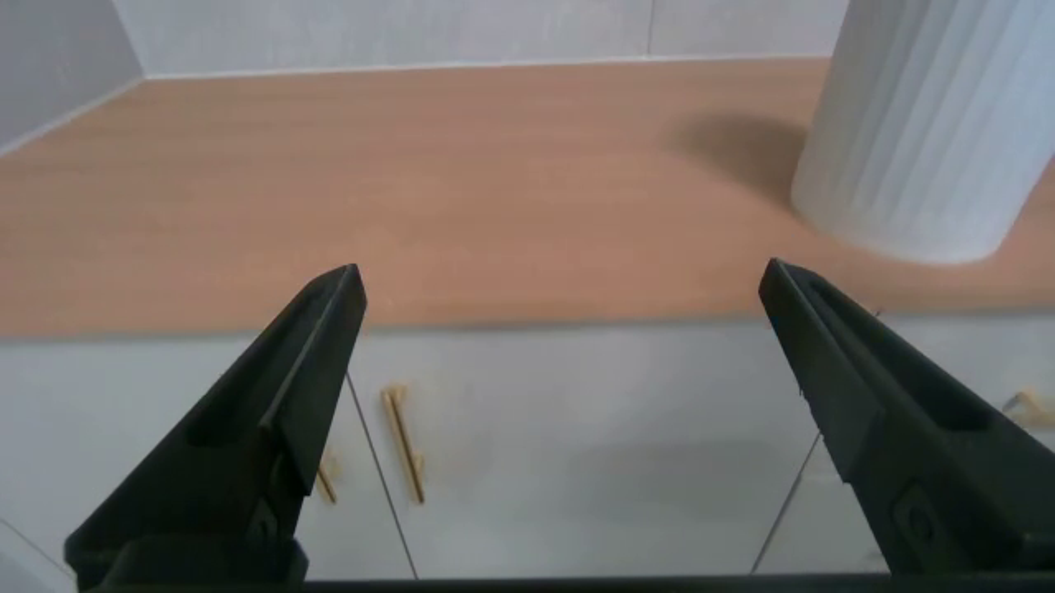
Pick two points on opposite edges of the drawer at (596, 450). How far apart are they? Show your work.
Real size ≈ 39.9 cm
Opposite edges: (378, 456), (808, 446)
Size in the image = √((808 - 378)² + (456 - 446)²) = 430 px
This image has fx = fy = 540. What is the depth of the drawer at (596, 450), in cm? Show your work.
Distance from the camera = focal length · real size / size in the image = 540 · 39.9 / 430 = 50.1 cm
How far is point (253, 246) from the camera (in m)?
0.426
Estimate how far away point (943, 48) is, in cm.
31.9
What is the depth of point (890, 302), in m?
0.369
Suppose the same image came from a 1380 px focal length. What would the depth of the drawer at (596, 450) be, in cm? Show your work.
Distance from the camera = focal length · real size / size in the image = 1380 · 39.9 / 430 = 128.1 cm
